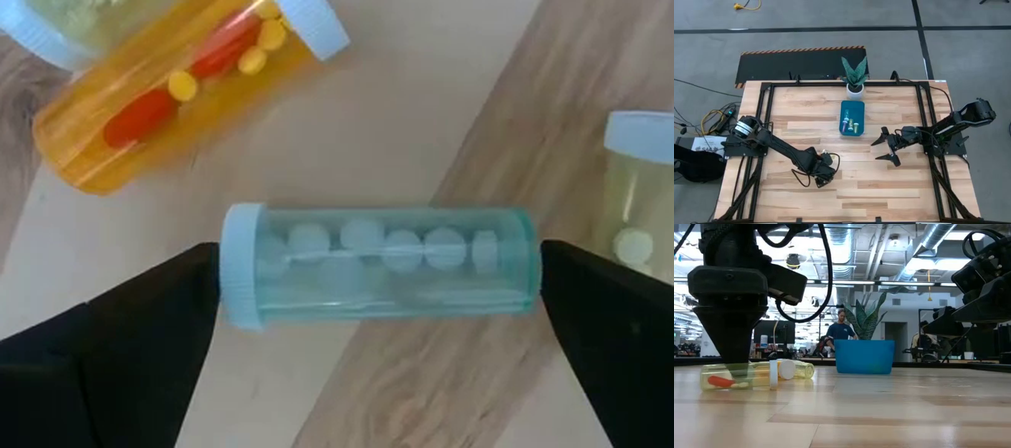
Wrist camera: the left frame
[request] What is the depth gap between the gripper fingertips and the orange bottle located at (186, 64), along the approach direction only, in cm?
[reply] 0.6 centimetres
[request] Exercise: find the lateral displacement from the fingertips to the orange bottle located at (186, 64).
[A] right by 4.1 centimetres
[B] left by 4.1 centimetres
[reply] [B]
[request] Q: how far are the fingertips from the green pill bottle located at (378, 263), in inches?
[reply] 0.5 inches
